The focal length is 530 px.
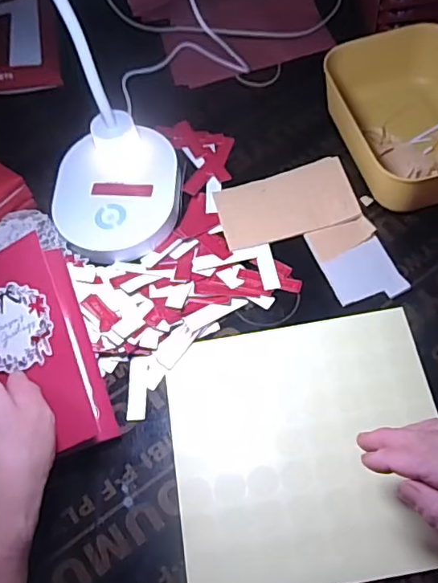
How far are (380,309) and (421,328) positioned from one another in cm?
3.9

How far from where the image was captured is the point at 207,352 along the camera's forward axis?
0.460m

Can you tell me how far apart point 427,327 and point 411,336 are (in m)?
0.017

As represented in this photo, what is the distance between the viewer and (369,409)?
416 millimetres

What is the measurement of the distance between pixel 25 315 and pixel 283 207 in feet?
0.848

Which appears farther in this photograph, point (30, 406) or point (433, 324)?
point (433, 324)

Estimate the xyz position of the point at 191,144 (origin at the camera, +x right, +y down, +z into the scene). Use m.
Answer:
(-0.028, -0.153, 0.583)

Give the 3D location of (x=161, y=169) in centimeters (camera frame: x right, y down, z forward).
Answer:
(-5.5, -11.6, 53.8)

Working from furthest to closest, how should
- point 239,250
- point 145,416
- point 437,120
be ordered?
point 437,120 > point 239,250 > point 145,416

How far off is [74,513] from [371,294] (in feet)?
1.011

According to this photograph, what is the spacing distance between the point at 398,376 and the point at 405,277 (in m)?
0.095

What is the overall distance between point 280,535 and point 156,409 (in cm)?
14.3

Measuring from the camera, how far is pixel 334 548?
363 mm

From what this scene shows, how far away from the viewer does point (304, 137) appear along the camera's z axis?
0.575 meters

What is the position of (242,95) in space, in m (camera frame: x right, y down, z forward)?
(0.028, -0.217, 0.624)

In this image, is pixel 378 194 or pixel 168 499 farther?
pixel 378 194

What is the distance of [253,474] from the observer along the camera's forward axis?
1.297 ft

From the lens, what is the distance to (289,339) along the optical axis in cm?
46.2

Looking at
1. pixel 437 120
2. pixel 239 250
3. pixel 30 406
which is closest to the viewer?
pixel 30 406

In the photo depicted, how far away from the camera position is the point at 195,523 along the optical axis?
381 millimetres

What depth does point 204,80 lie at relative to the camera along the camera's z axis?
644 mm

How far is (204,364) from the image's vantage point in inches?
17.93
